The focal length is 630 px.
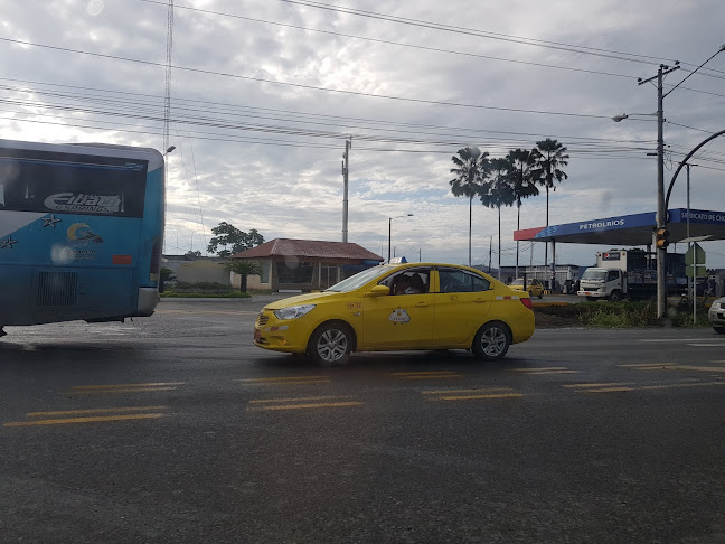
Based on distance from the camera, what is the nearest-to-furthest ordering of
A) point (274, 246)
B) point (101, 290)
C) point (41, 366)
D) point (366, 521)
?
point (366, 521) → point (41, 366) → point (101, 290) → point (274, 246)

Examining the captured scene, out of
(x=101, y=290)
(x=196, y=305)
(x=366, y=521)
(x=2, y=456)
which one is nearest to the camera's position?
(x=366, y=521)

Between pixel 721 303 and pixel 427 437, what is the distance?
15737 millimetres

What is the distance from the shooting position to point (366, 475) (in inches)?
173

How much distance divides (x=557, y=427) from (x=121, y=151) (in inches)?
346

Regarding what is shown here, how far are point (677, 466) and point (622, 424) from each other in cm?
132

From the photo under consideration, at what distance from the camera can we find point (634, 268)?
41.4 m

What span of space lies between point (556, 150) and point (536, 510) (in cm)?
6211

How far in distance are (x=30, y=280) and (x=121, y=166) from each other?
2.46m

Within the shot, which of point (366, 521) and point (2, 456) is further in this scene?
point (2, 456)

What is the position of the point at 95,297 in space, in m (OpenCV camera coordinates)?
(-4.60, 0.43, 10.81)

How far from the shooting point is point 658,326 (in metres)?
22.1

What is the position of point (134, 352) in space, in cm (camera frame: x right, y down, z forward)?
(-394, 139, 1087)

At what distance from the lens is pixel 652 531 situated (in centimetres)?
356

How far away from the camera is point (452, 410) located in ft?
21.7

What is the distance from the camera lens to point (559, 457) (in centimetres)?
495

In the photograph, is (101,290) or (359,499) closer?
(359,499)

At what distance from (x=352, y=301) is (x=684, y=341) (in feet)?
33.0

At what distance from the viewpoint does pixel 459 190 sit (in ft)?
206

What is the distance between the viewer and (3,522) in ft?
11.3

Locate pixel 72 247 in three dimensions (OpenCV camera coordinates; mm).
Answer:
(-4917, -407, 10625)

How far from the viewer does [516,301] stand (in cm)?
1054

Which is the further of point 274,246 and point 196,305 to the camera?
point 274,246
